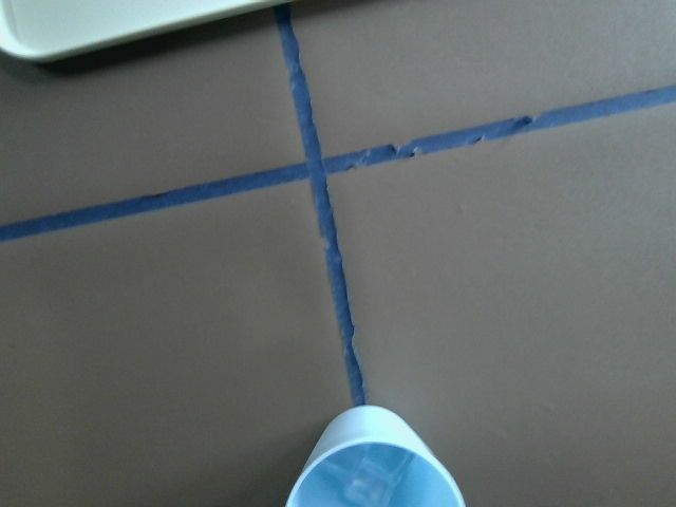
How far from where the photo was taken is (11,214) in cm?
29.3

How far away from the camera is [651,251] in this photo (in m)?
0.287

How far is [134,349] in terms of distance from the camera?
29.1 cm

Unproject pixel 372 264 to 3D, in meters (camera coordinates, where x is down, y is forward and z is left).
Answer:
(0.008, 0.289, -0.020)

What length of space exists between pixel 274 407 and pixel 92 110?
0.208m

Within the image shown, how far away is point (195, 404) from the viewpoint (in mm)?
290

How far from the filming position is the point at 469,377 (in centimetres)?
28.7

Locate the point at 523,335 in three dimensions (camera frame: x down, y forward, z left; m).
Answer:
(0.049, 0.287, -0.108)

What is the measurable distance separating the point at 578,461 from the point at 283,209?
22.8 cm

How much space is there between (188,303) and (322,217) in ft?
0.312

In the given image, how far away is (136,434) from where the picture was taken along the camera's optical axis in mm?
290

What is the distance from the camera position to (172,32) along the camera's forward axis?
29.4 cm

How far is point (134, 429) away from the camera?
0.290 m

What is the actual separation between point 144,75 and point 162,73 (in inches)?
0.43

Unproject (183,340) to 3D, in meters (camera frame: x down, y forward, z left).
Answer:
(0.053, 0.290, 0.093)

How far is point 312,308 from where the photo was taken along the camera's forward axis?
0.950 ft

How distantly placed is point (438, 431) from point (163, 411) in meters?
0.163

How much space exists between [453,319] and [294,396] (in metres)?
0.105
